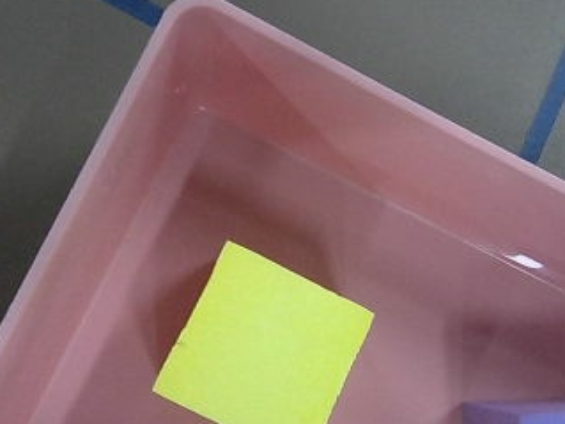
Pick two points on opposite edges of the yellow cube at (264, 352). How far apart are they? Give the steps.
True size ≈ 6.0 cm
Opposite edges: (192, 316), (340, 390)
Size in pixels = √((340 − 192)² + (390 − 316)²) = 165 px
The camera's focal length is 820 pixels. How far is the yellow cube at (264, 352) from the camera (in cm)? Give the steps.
Depth = focal length × true size ÷ size in pixels = 820 × 6.0 ÷ 165 = 29.8 cm
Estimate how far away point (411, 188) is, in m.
0.35
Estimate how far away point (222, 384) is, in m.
0.30
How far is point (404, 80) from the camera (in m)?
0.39
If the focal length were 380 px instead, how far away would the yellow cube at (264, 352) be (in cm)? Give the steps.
Depth = focal length × true size ÷ size in pixels = 380 × 6.0 ÷ 165 = 13.8 cm
